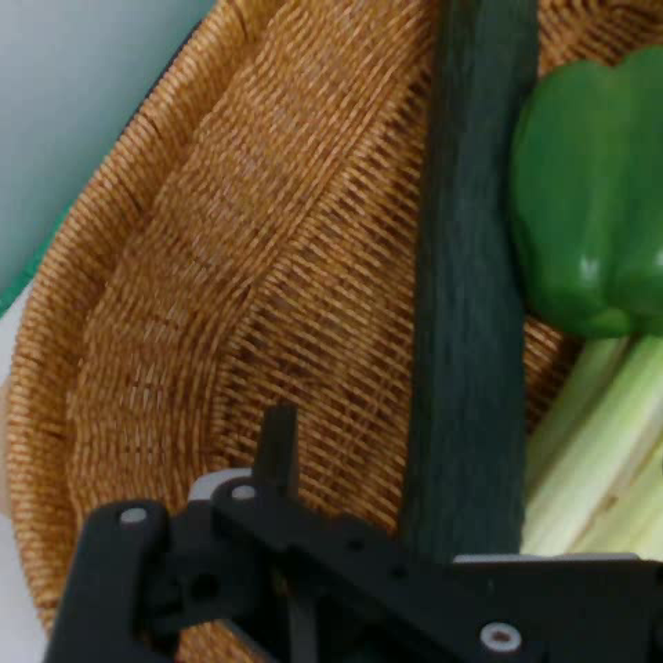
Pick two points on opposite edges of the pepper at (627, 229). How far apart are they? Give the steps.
Real span ≈ 8.5 cm
Edges: (627, 58), (627, 334)
Apparent span = 334 − 58 = 276 px
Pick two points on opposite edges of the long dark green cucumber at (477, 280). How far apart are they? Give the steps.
Real span ≈ 3.1 cm
Edges: (417, 278), (516, 282)
Apparent span = √((516 − 417)² + (282 − 278)²) = 99 px
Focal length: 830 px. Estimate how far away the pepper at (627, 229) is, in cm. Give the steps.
Distance from the camera = focal length × real span ÷ apparent span = 830 × 8.5 ÷ 276 = 25.6 cm
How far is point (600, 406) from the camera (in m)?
0.269
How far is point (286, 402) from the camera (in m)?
0.311
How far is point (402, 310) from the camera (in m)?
0.317
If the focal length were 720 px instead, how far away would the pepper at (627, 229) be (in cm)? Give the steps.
Distance from the camera = focal length × real span ÷ apparent span = 720 × 8.5 ÷ 276 = 22.2 cm
